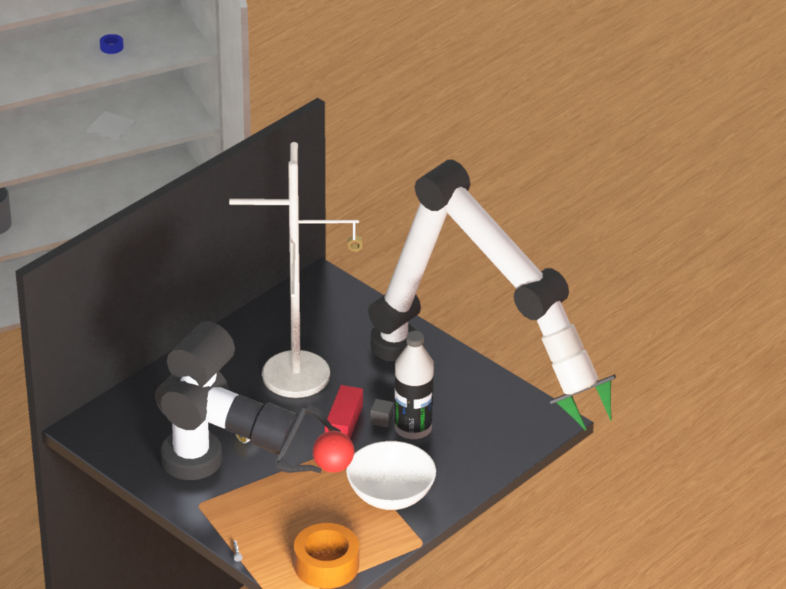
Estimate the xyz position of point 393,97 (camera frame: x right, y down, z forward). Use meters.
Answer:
(0.001, -0.510, 7.143)

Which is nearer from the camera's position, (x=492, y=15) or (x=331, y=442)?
(x=331, y=442)

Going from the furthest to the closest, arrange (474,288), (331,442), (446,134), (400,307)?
(446,134) > (474,288) > (400,307) > (331,442)

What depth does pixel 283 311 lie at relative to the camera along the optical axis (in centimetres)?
528.6

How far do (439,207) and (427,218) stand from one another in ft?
0.21

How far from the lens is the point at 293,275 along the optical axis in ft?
15.87

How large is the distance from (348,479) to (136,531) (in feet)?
2.28

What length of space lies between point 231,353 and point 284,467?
0.736 ft

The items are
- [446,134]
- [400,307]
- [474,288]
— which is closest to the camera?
[400,307]

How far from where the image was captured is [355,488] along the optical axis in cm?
481.8

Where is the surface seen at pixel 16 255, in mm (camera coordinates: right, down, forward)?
(-852, -88, 6268)

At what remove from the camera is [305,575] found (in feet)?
15.42

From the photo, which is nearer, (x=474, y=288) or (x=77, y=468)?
(x=77, y=468)

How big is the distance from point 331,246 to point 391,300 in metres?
1.56

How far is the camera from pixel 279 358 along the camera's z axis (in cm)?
515.6

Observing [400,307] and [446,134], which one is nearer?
[400,307]

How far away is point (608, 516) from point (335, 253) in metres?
1.09

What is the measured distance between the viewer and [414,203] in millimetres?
6785

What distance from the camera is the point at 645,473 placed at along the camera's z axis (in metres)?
6.03

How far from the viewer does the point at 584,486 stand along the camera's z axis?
599.4 centimetres

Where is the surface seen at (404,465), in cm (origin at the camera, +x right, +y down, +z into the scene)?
(2.0, 30.3, 491.7)

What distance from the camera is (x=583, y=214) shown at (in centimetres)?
675.9

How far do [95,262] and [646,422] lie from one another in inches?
66.70
